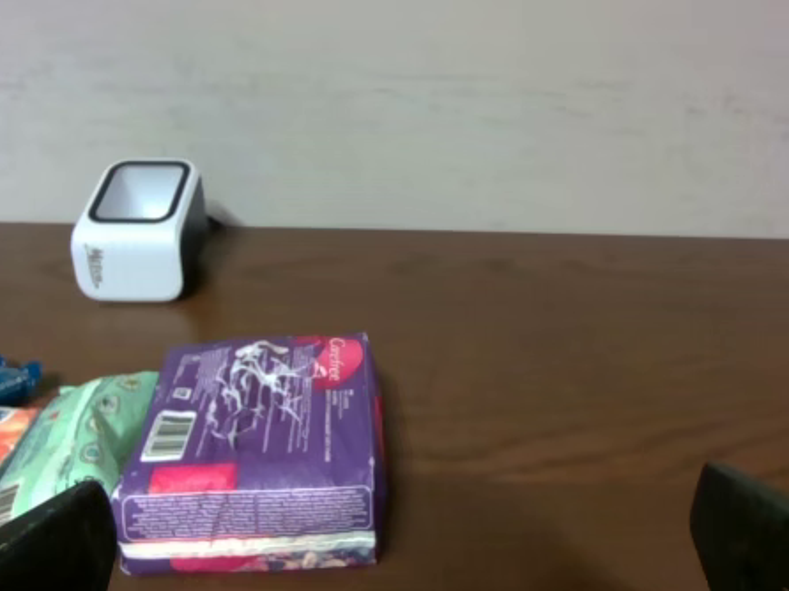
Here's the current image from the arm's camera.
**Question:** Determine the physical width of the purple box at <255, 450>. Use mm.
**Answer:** 111 millimetres

